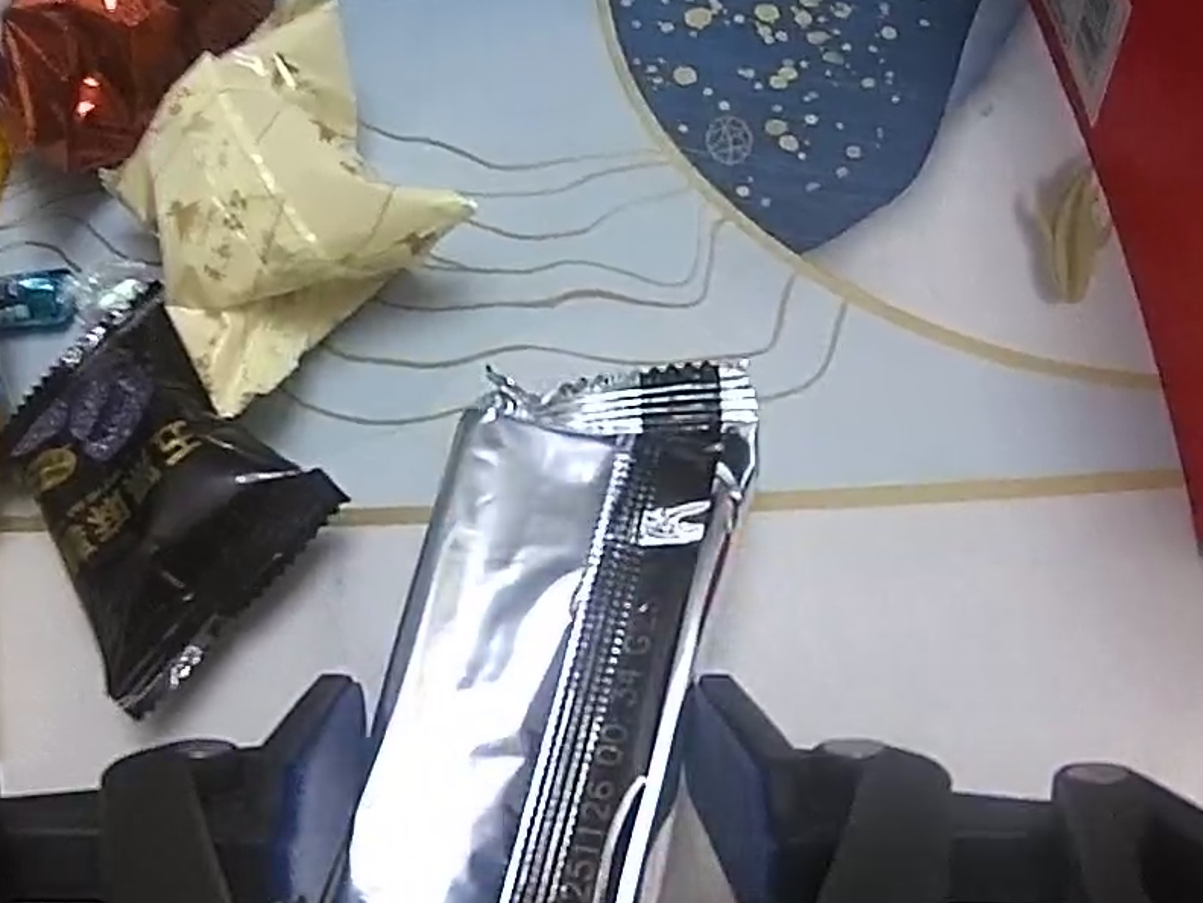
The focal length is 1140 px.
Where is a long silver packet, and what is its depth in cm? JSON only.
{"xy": [495, 871], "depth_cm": 12.3}
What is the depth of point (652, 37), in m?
0.261
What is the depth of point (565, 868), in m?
0.122
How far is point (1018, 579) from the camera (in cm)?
19.0
